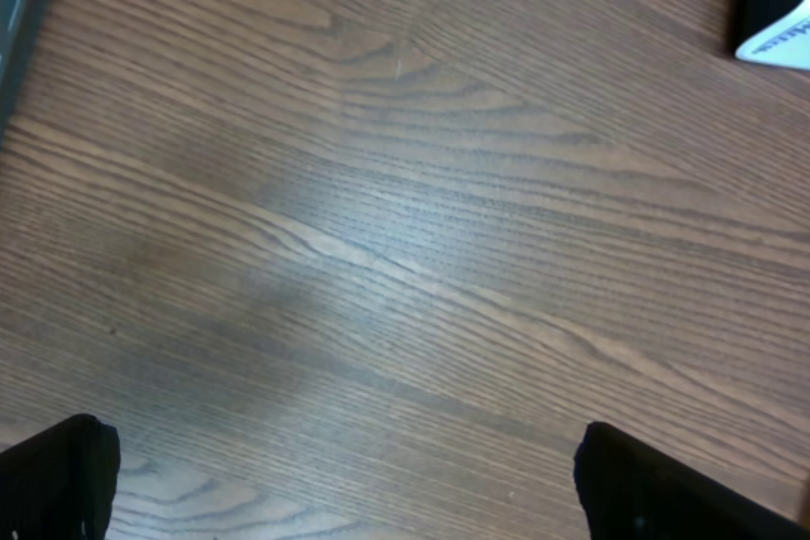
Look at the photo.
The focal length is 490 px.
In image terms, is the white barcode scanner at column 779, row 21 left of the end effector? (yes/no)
no
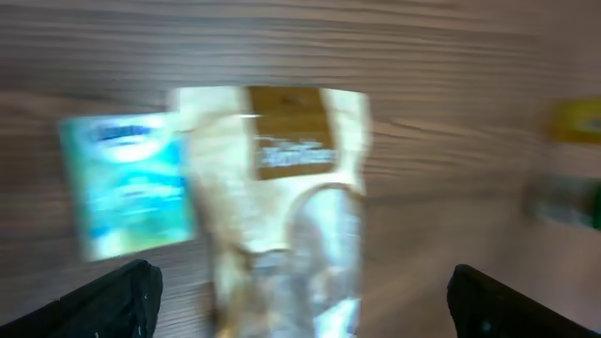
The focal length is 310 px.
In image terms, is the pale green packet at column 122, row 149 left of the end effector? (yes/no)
yes
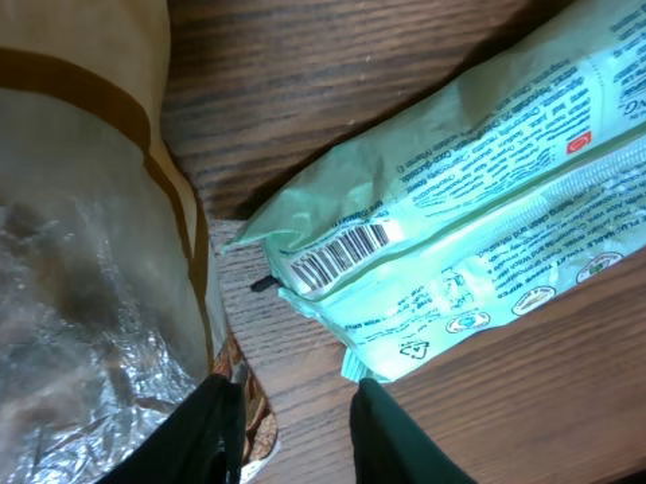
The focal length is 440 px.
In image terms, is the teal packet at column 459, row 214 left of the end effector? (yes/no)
no
